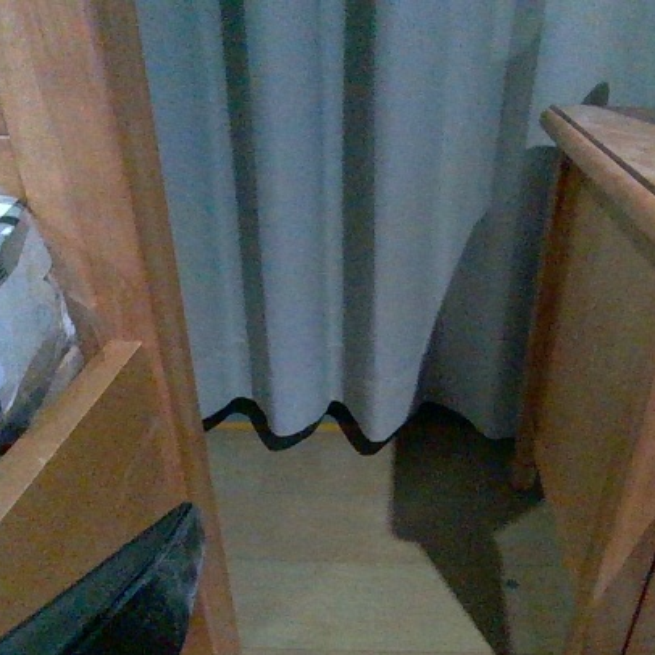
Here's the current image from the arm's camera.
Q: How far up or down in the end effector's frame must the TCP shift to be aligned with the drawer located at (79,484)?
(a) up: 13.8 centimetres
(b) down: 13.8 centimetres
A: b
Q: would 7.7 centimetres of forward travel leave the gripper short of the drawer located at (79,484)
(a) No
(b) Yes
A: b
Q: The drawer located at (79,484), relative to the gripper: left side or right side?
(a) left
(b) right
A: a
